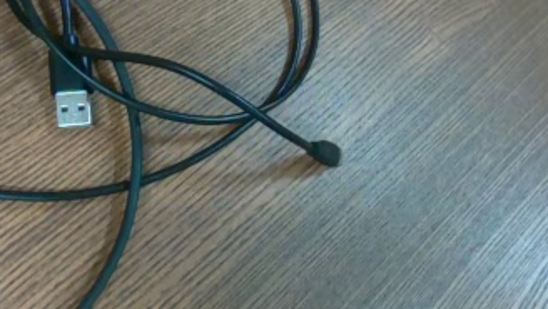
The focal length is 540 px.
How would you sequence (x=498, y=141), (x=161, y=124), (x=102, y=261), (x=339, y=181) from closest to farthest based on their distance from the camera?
(x=102, y=261) < (x=161, y=124) < (x=339, y=181) < (x=498, y=141)

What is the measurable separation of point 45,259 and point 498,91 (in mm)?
245

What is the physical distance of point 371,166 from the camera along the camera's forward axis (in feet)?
0.84

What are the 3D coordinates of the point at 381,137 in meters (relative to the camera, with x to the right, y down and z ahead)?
(0.052, -0.008, 0.261)

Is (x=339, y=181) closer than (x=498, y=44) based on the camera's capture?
Yes

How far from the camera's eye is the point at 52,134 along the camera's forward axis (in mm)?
200

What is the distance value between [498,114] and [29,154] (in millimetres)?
236

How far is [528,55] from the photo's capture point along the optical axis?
31.9 cm

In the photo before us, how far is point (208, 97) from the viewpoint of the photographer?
0.753 ft

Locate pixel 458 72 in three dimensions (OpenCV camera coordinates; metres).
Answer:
(0.099, -0.043, 0.293)

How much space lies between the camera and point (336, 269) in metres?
0.23

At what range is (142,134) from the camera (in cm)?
21.4

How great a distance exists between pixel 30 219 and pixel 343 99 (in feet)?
0.48

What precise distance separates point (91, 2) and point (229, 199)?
0.10 metres

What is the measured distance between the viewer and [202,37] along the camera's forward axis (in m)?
0.24

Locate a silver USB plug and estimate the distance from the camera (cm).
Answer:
[71,106], 20.1 cm

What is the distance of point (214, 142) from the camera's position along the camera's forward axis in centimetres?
22.5

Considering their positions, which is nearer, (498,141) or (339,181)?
(339,181)
